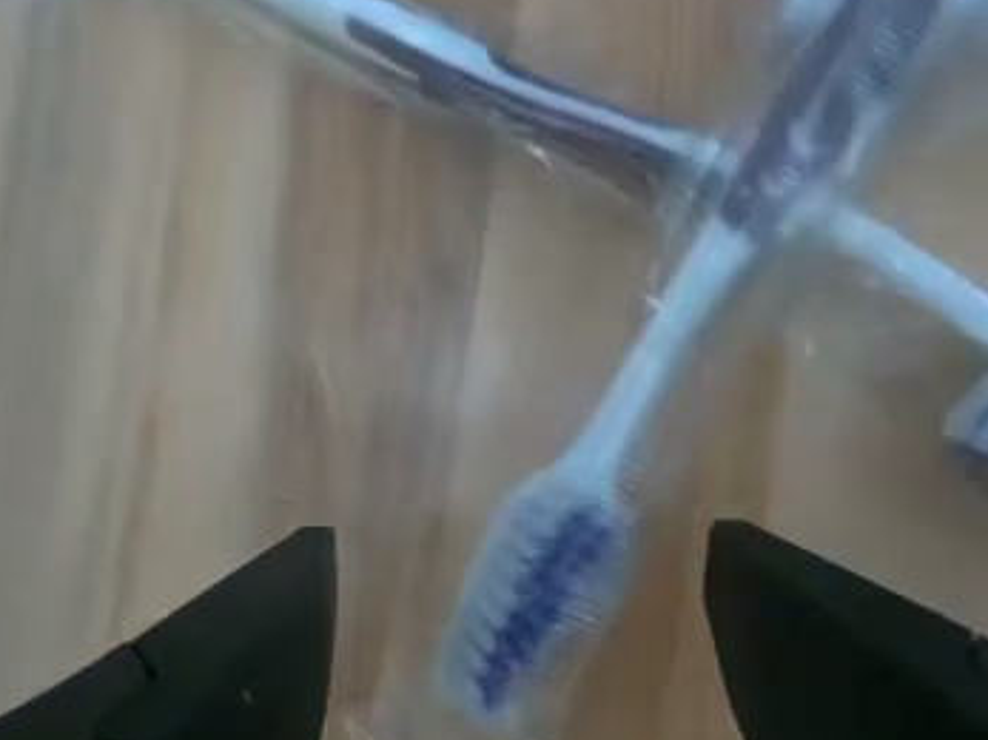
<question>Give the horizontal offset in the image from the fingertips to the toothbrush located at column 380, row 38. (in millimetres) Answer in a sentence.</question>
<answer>Compared with the fingertips, the toothbrush located at column 380, row 38 sits off to the side by 20 mm left.</answer>
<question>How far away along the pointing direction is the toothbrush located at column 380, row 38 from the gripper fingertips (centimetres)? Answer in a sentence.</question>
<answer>In the gripper's forward direction, the gap from the tips to the toothbrush located at column 380, row 38 measures 4.8 cm.</answer>
